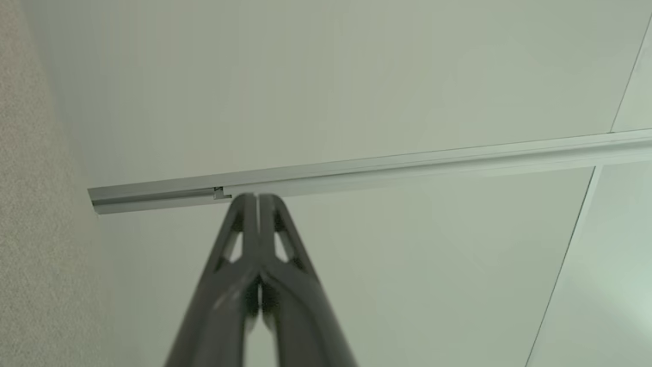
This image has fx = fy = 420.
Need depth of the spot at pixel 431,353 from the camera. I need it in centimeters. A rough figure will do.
Close to 117 centimeters.

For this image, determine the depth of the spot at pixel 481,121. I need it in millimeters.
It's 818 millimeters away.

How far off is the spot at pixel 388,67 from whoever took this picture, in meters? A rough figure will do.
The depth is 0.73 meters.

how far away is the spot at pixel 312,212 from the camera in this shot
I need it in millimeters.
The spot at pixel 312,212 sits about 862 millimeters away.

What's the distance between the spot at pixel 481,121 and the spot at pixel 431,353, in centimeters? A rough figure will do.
Roughly 67 centimeters in a straight line.

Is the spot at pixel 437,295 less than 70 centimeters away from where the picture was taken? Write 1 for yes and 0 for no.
0

